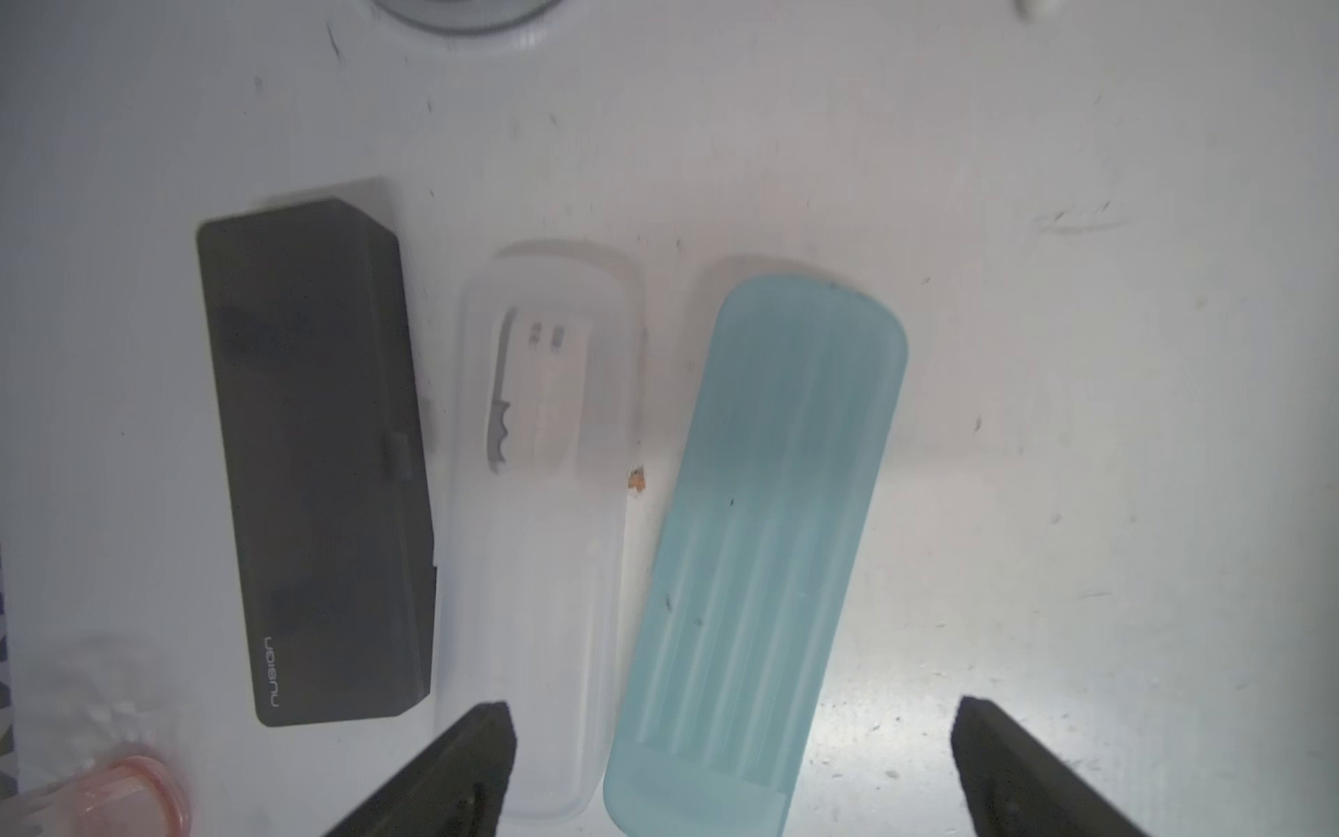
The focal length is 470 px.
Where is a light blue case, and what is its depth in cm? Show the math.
Position in the image: (806, 361)
Opposite edges: (659, 541), (846, 589)
Size in the image = √((846 − 659)² + (589 − 541)²) = 193 px
Actual size ≈ 8.2 cm
Depth = focal length × actual size ÷ size in the image = 470 × 8.2 ÷ 193 = 20.0 cm
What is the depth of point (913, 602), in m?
0.197
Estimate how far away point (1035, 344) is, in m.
0.193
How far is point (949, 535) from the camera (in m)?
0.196
